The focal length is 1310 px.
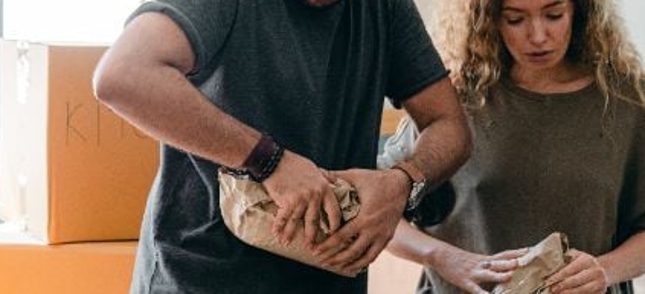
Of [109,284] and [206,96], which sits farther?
[109,284]

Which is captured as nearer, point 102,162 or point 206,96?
point 206,96

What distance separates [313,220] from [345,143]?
0.21 m

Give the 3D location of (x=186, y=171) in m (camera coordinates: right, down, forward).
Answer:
(-0.17, 0.03, 1.61)

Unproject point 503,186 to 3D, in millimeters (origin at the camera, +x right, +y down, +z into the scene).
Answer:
(248, 54, 1819)

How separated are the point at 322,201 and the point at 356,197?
0.06 metres

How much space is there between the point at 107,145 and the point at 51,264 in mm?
238

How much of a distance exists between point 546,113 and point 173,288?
0.59 meters

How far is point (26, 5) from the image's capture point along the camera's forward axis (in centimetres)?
372

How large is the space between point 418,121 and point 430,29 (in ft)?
0.89

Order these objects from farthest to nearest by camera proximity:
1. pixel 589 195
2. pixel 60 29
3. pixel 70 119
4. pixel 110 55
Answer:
1. pixel 60 29
2. pixel 70 119
3. pixel 589 195
4. pixel 110 55

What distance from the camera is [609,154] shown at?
1.81 metres

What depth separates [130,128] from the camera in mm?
2329

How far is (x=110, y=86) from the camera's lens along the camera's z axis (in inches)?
56.5

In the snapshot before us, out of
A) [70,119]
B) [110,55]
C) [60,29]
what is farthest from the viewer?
[60,29]

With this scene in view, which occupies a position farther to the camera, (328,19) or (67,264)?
(67,264)

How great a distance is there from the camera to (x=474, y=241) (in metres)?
1.82

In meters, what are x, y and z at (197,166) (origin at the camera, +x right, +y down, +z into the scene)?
(-0.15, 0.02, 1.59)

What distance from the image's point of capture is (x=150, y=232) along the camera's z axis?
5.34 feet

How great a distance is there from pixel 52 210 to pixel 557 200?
3.15ft

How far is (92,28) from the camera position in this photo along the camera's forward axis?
3.87 meters

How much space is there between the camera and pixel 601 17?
6.07 feet

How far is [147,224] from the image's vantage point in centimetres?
165
